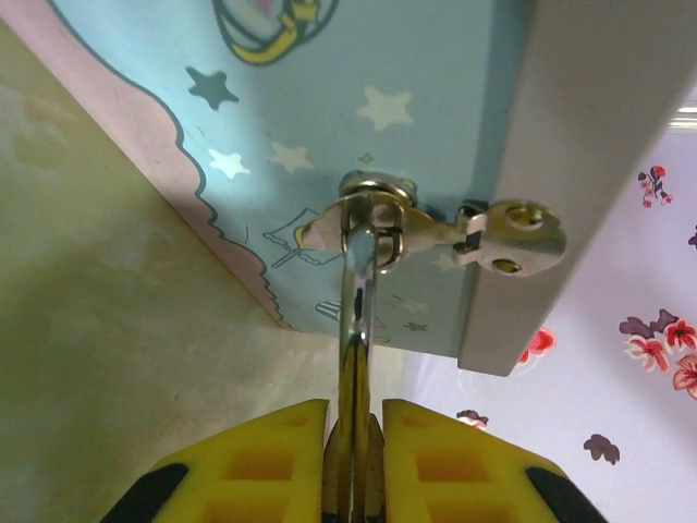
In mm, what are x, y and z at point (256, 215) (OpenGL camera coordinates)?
(-18, 9, -85)

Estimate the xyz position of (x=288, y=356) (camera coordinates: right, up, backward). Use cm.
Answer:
(-2.2, -3.5, -15.5)

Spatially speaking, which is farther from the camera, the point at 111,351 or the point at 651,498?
the point at 651,498

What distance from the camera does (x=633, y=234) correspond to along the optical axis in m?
0.628

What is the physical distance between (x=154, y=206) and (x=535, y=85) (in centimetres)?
6.7

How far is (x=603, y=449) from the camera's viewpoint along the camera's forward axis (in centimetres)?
55.4

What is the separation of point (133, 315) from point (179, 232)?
0.019 metres

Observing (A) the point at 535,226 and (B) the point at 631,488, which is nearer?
(A) the point at 535,226

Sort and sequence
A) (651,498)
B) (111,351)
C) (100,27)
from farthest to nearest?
(651,498) > (111,351) > (100,27)

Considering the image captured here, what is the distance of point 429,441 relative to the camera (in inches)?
2.85

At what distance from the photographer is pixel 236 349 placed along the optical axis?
4.65 inches

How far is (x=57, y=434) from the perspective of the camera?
0.066m

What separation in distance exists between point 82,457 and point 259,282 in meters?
0.055

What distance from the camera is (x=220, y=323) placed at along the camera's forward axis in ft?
0.355

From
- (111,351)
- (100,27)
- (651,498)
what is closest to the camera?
(100,27)

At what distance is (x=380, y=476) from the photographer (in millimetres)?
70

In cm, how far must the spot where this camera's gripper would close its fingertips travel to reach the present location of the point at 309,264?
3.1

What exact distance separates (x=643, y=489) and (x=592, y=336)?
0.195 meters

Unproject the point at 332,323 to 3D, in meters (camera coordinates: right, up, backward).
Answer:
(-0.005, -0.019, -0.130)

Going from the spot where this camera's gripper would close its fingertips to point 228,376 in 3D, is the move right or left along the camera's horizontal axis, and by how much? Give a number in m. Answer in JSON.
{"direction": "left", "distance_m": 0.033}

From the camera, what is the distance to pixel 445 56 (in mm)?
48

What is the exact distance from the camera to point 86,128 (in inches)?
2.52

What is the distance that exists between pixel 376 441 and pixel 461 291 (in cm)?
3.7

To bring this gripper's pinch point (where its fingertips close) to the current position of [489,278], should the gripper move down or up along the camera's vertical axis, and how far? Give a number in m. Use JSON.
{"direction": "up", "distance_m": 0.026}

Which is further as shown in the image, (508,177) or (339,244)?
(339,244)

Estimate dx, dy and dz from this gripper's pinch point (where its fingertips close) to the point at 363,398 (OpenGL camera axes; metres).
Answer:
(0.001, 0.008, 0.027)

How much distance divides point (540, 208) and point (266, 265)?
0.208ft
